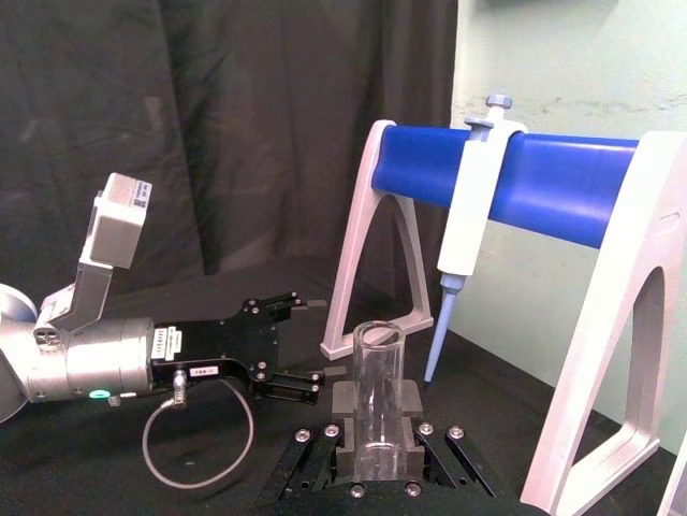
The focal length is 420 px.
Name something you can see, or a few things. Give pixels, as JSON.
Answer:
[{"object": "tube", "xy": [375, 377]}]

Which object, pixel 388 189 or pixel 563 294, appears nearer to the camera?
pixel 388 189

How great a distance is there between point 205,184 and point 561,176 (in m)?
0.563

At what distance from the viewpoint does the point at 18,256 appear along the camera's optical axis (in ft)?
1.989

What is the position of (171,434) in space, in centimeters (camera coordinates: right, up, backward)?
(-16.4, -16.8, -40.0)

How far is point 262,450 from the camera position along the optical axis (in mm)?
384

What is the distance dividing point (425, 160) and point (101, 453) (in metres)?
0.402

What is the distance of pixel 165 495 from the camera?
341 millimetres

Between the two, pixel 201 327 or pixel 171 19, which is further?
pixel 171 19

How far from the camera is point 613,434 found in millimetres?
393

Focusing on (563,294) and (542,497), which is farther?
(563,294)

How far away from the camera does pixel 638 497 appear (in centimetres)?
33.8

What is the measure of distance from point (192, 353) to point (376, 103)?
0.600 m

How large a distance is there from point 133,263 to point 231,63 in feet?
1.161

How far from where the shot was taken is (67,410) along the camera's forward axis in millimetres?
433

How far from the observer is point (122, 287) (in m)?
0.691

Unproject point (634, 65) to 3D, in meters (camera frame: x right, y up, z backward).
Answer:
(0.398, 0.264, -0.572)

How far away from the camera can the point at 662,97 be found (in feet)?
1.817
